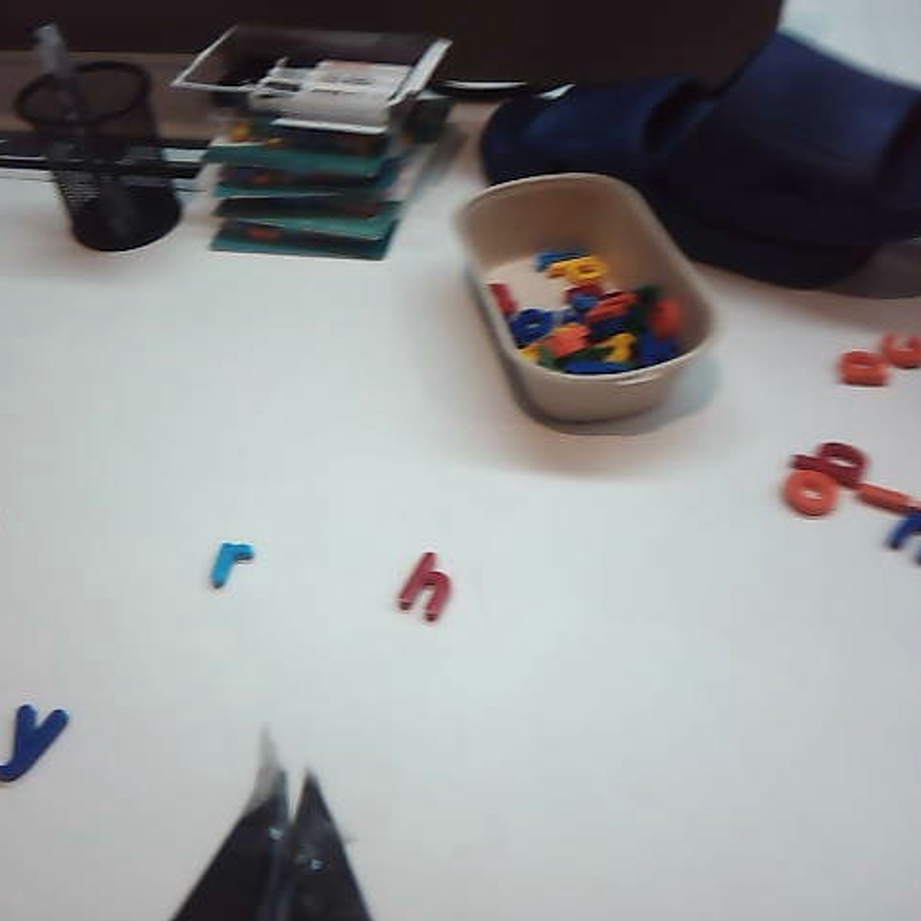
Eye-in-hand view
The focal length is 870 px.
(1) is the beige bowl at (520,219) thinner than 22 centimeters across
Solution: yes
